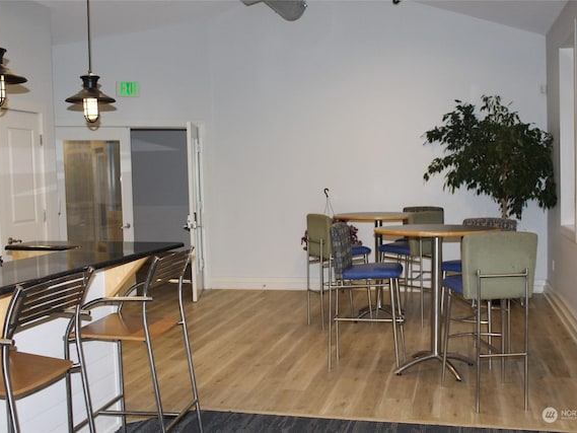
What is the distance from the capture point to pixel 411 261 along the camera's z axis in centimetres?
646

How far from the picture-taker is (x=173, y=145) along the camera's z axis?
10420 millimetres

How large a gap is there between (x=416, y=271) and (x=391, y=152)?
1481mm

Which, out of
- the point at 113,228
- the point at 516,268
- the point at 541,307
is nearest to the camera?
the point at 516,268

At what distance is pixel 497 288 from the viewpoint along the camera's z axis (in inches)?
149

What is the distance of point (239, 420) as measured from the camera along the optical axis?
3.68m

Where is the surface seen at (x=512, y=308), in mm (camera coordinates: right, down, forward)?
(2300, 947, 6578)

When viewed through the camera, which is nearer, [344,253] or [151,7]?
[344,253]

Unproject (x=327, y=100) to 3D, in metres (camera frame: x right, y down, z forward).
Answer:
(0.46, -1.39, 7.74)

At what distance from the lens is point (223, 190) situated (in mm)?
8045

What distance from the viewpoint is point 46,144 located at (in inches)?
239

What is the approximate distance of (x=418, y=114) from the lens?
24.6ft

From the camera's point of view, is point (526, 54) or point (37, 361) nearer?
point (37, 361)

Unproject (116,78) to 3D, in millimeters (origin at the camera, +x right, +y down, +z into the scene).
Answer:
(-2075, -1660, 7745)

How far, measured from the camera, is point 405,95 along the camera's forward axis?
24.7ft

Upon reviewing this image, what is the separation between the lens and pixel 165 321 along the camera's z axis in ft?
10.5

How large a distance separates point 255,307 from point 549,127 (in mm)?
3757

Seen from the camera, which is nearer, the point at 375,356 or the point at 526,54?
the point at 375,356

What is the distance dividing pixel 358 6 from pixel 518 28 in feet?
6.04

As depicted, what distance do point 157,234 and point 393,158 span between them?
453cm

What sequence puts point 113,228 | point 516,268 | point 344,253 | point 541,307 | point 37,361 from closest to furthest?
point 37,361 → point 516,268 → point 344,253 → point 541,307 → point 113,228

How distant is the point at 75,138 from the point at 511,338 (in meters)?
5.28

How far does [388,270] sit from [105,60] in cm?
484
